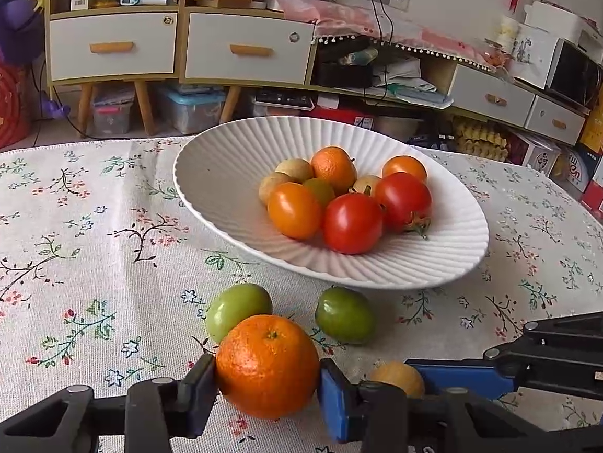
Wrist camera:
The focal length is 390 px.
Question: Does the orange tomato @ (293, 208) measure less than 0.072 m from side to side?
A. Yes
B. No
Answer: A. Yes

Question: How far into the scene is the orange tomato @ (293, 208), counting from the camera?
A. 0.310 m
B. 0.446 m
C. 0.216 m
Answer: C. 0.216 m

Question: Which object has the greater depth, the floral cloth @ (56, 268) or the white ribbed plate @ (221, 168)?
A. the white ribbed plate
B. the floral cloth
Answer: A. the white ribbed plate

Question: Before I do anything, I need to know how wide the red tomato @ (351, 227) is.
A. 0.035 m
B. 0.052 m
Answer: A. 0.035 m

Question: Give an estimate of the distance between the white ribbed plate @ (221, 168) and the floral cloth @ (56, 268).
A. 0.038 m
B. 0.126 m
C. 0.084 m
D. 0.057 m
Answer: B. 0.126 m

